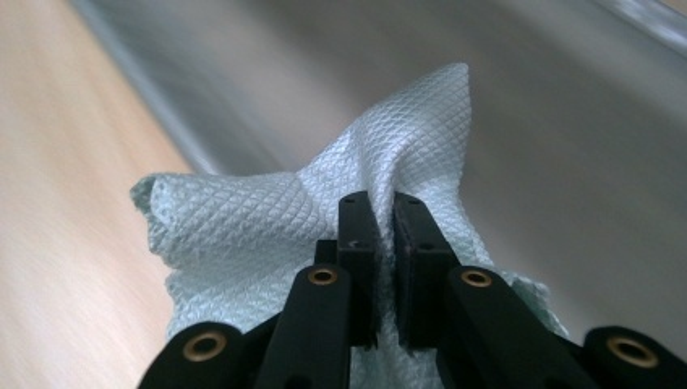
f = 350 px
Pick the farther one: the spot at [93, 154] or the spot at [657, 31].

The spot at [657, 31] is further.

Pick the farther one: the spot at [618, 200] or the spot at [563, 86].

The spot at [563, 86] is further.

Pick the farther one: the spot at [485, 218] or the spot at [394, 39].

The spot at [394, 39] is further.

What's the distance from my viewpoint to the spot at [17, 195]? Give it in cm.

Approximately 11.5 cm.

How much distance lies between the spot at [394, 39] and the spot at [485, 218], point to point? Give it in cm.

Straight line: 10.0 cm.

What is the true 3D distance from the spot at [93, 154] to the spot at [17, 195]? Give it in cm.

I get 2.5 cm.

